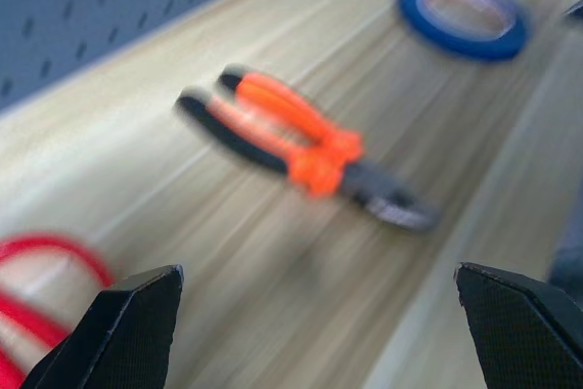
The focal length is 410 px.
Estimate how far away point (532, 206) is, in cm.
24.3
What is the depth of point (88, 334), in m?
0.067
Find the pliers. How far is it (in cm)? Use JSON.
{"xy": [327, 164], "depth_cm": 20.7}
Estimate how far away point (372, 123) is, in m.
0.255
